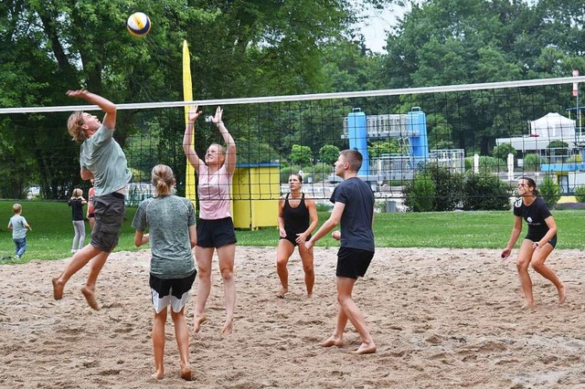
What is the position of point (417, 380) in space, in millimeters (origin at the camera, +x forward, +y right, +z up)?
(5938, 904, -1347)

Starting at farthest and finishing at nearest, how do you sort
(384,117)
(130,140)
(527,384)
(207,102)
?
(130,140)
(384,117)
(207,102)
(527,384)

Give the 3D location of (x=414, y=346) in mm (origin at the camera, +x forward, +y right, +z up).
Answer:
(7043, 1048, -1308)

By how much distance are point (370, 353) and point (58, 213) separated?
21.7 meters

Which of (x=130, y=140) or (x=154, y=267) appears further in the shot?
(x=130, y=140)

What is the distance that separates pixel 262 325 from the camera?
8227 millimetres

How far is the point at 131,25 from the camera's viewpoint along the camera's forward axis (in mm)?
8953

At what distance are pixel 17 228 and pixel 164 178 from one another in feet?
30.3

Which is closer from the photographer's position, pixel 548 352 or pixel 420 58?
pixel 548 352

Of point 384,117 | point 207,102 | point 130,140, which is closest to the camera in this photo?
point 207,102

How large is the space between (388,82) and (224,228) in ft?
207

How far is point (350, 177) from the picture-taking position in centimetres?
699

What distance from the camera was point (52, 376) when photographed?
6.26 m

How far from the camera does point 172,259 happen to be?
233 inches

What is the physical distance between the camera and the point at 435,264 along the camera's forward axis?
12.2m

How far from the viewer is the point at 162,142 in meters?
18.1

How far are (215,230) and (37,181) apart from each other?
23.4 meters

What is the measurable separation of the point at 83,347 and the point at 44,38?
15.0m

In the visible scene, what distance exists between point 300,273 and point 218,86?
11844mm

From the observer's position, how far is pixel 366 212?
694cm

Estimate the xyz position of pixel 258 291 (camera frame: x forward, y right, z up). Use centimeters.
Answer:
(1036, -43, -123)

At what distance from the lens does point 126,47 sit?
1983 cm

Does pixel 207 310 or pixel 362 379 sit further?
pixel 207 310
